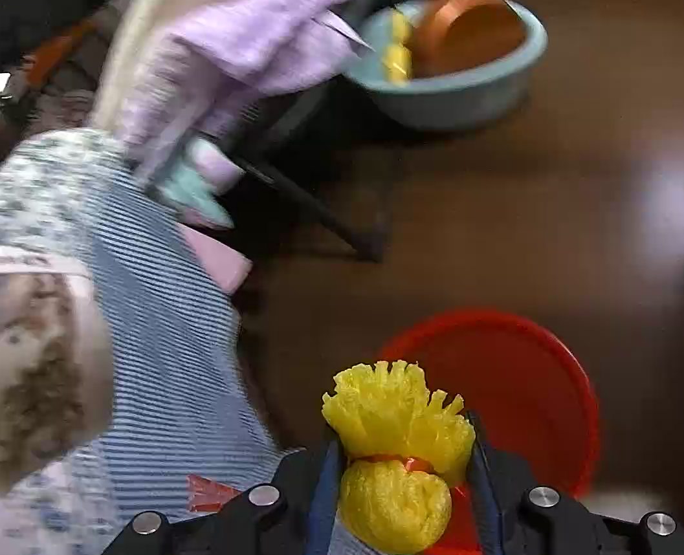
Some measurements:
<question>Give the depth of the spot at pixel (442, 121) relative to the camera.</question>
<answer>I'd say 65.9 cm.</answer>
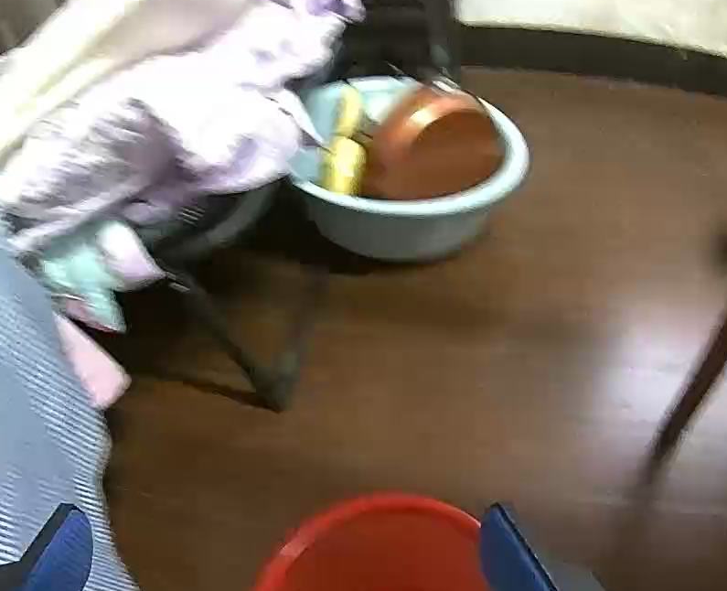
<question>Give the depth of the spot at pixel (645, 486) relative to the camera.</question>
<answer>I'd say 59.5 cm.</answer>
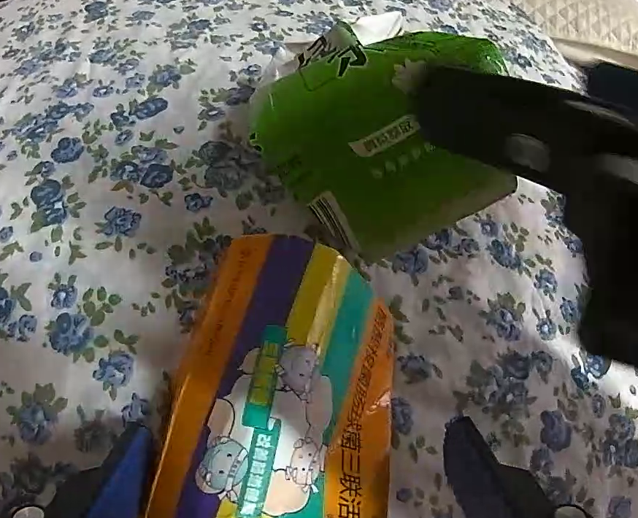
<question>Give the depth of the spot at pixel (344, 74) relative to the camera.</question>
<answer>I'd say 13.0 cm.</answer>
